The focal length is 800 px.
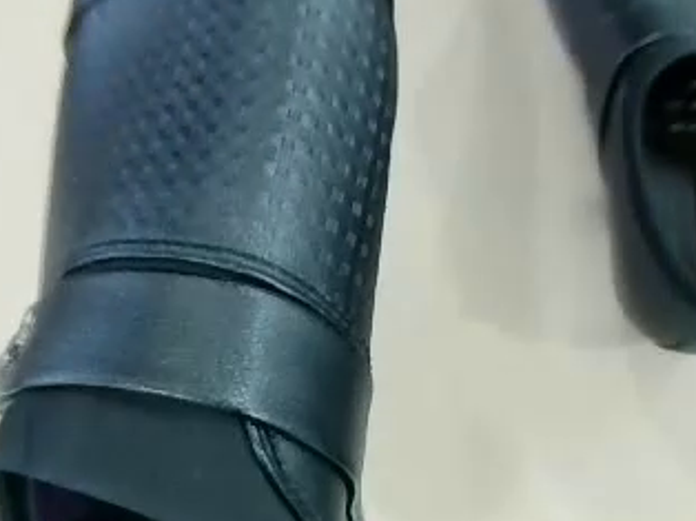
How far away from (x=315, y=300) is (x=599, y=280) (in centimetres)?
29.8

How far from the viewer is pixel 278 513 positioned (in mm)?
112

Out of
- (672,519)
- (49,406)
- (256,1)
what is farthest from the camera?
(672,519)

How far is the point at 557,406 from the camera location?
397mm

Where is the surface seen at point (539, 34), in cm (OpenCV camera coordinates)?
(9.8, -11.7, 39.7)

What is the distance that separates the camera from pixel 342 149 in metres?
0.14

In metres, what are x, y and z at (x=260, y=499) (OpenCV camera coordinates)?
(-0.013, 0.034, 0.112)

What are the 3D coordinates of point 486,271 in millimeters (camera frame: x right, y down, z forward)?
(69, 5, 401)

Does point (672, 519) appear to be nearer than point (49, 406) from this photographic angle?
No

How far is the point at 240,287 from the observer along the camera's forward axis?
0.12m

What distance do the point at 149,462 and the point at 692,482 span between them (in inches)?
14.18

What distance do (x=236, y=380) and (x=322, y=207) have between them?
33 millimetres

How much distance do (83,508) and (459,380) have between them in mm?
290

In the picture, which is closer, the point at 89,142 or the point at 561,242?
the point at 89,142

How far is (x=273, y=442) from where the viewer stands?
11.6 centimetres

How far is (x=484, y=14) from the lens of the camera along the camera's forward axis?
1.314 feet

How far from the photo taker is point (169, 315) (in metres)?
0.12

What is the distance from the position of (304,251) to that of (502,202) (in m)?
0.28

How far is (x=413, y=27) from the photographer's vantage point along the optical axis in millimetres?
404

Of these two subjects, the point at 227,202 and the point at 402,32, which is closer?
the point at 227,202

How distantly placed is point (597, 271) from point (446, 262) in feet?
0.25

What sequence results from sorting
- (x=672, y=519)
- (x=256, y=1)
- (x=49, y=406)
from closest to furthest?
1. (x=49, y=406)
2. (x=256, y=1)
3. (x=672, y=519)

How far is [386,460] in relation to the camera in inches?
15.97
